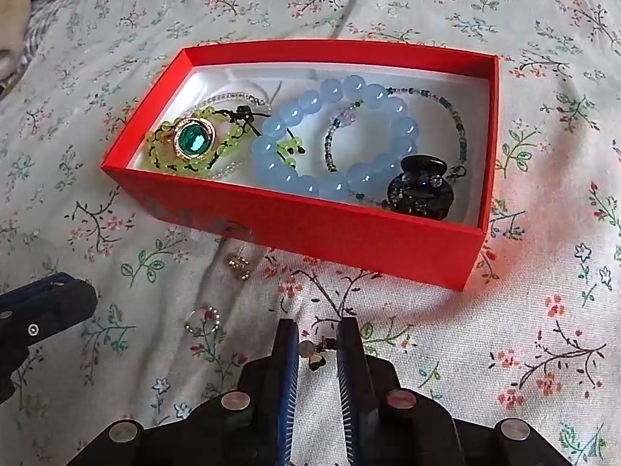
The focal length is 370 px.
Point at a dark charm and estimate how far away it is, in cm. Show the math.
Pixel: (422, 191)
Edges: (392, 180), (452, 191)
Apparent size = sqrt((452 - 392)^2 + (191 - 180)^2) = 61 px
Real size: about 2.2 cm
Distance from the camera = focal length * real size / apparent size = 370 * 2.2 / 61 = 13.3 cm
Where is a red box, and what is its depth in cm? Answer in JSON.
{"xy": [365, 237], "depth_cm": 13.4}
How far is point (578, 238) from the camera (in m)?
0.147
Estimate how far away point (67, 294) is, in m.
0.133
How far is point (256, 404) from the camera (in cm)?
7.7
